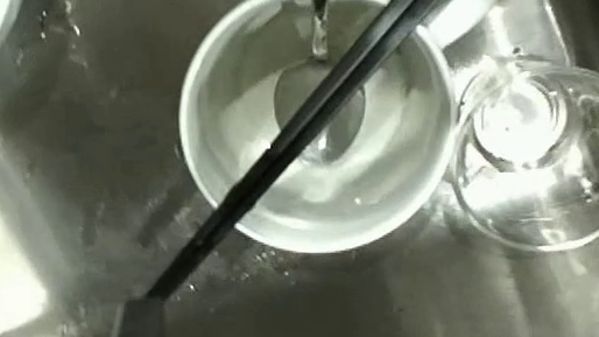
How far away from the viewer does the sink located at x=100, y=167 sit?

44.1 cm from the camera.

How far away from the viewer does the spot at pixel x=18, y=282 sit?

46.0 cm from the camera.

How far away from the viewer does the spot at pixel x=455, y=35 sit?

33.6 cm from the camera.

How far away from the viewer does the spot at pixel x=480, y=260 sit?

41.7 cm from the camera.

